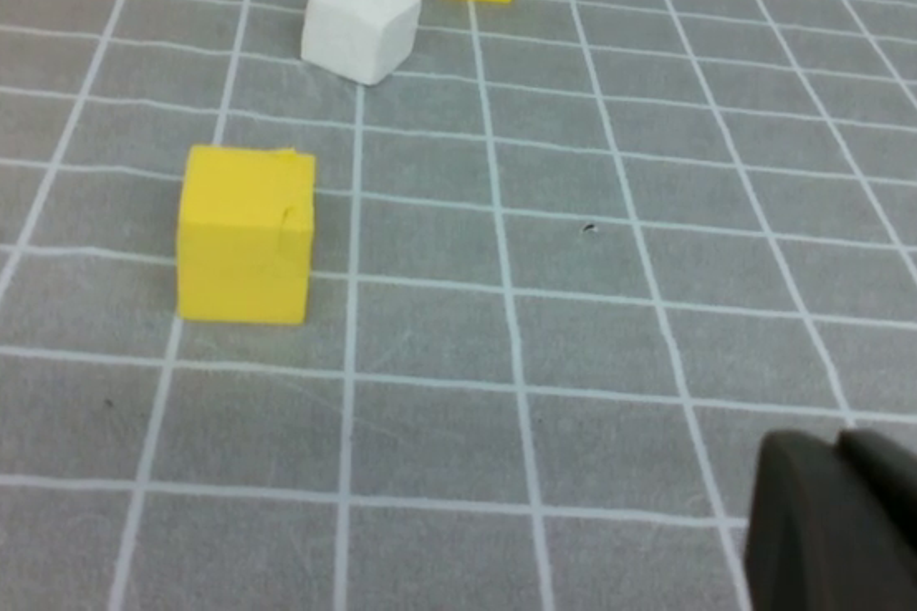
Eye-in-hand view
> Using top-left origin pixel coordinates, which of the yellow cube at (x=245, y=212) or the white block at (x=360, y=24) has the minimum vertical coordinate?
the white block
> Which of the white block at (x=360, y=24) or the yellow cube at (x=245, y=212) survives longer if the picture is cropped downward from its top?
the yellow cube
